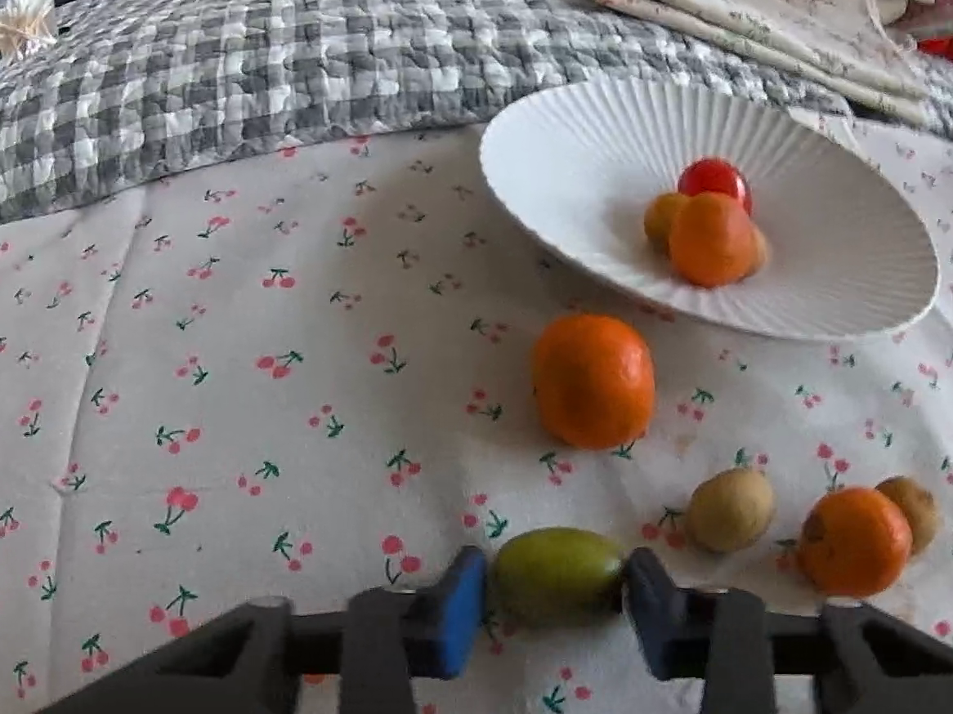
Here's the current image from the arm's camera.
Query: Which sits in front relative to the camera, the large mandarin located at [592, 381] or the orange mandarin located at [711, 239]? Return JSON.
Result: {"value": "large mandarin"}
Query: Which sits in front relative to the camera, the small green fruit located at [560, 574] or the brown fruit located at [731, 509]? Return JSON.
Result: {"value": "small green fruit"}
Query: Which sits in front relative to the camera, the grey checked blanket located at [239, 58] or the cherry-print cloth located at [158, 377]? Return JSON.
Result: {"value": "cherry-print cloth"}
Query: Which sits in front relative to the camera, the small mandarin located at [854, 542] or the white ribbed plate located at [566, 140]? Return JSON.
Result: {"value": "small mandarin"}
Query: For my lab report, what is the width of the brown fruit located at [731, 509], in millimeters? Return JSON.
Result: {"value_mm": 30}
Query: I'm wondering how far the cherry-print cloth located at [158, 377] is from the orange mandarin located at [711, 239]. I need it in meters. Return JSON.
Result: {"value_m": 0.217}
